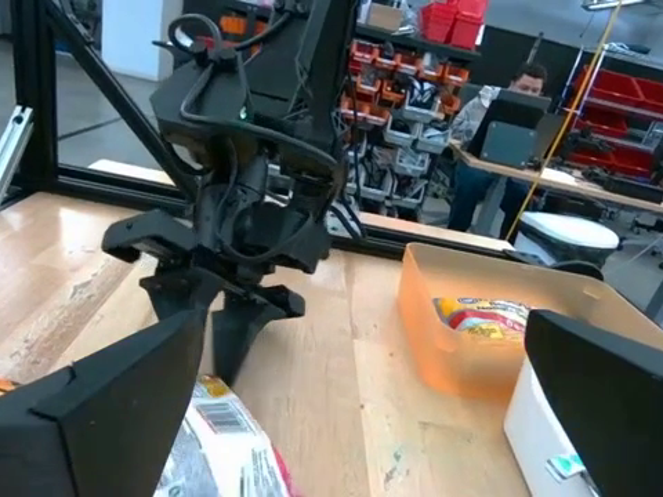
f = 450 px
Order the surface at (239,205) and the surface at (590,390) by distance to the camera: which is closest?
the surface at (590,390)
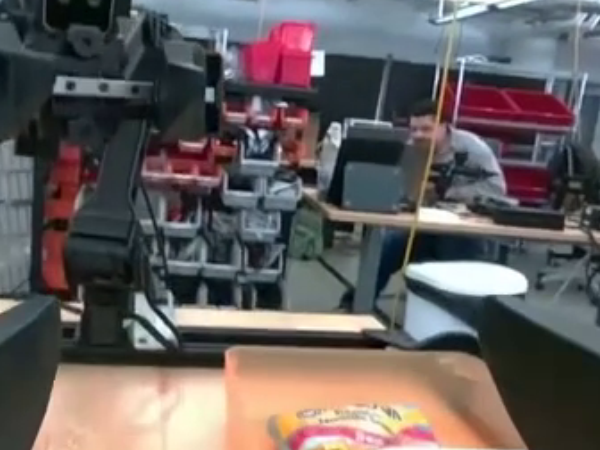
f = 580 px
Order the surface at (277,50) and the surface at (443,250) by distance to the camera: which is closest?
the surface at (277,50)
